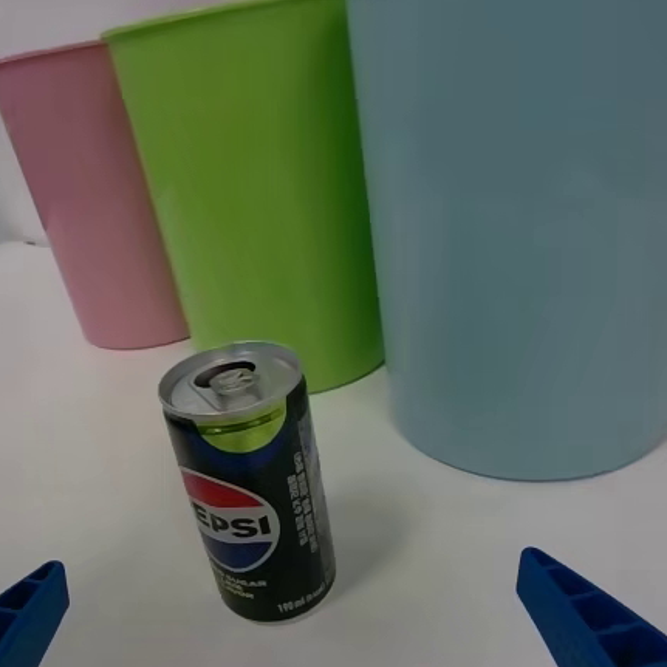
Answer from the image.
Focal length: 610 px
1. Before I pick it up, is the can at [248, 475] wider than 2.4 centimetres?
yes
